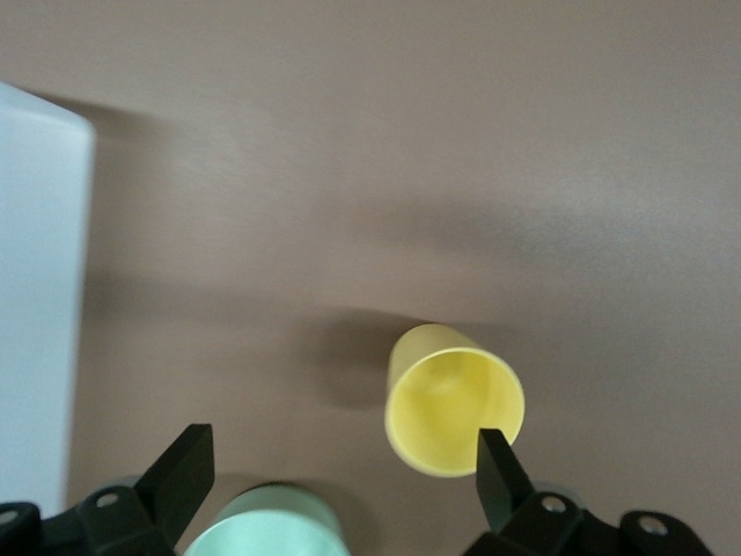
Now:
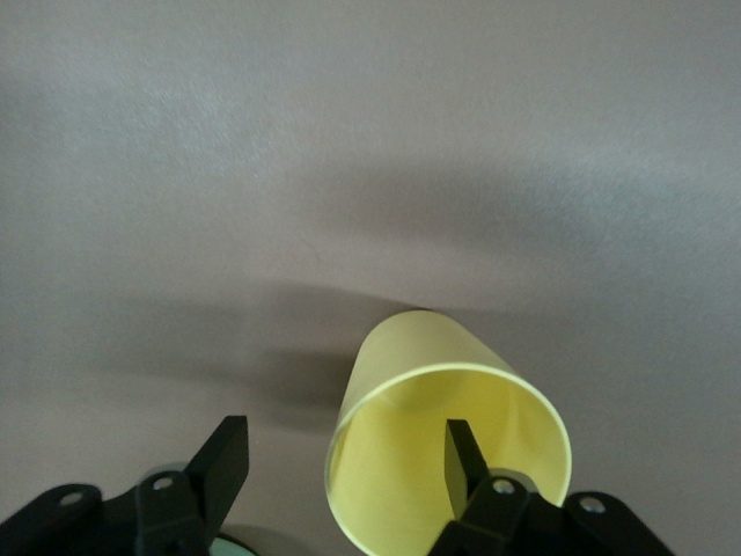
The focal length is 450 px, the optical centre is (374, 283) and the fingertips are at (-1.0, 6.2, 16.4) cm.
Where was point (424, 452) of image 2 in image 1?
[435, 410]
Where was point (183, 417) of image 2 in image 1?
[261, 394]
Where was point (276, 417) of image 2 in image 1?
[326, 394]
